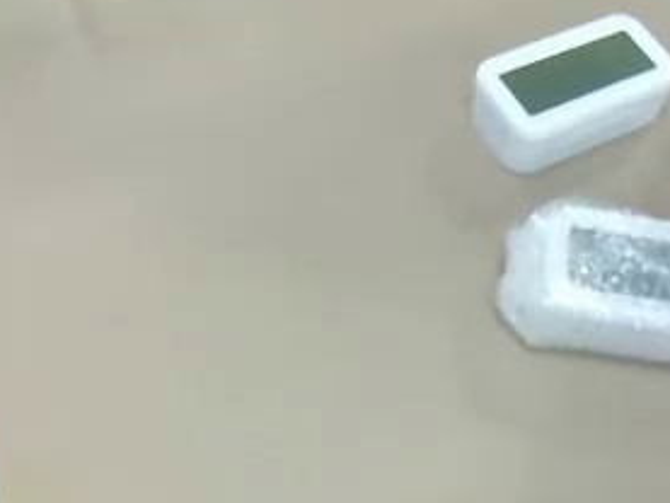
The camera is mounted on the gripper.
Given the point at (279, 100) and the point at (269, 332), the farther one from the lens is the point at (279, 100).
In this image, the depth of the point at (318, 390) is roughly 0.506 meters.
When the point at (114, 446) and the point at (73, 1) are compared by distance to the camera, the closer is the point at (114, 446).
